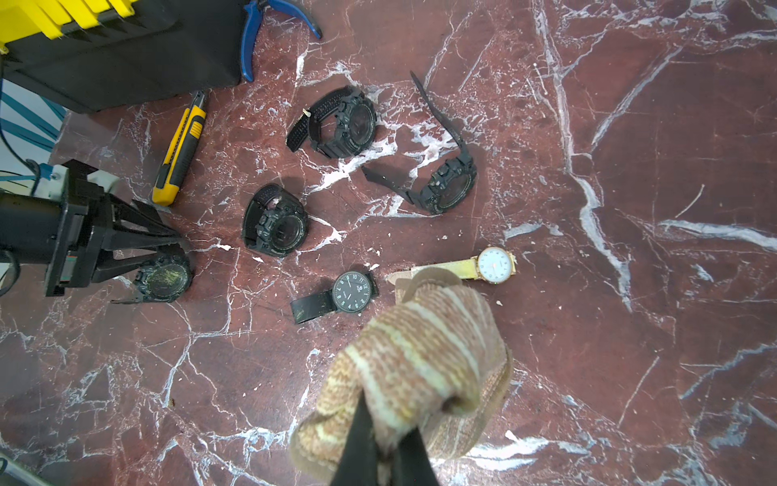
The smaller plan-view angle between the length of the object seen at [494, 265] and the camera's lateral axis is 1 deg.
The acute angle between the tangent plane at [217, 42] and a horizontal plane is 86 deg.
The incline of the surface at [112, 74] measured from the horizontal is 84 deg.
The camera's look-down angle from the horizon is 73 deg.
